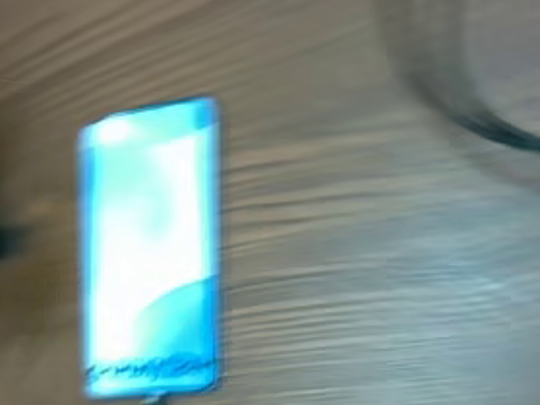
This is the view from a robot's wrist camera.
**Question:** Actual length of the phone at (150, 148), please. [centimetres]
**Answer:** I'd put the phone at (150, 148) at 16.0 cm.

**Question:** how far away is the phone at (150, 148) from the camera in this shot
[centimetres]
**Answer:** Roughly 34.9 cm.

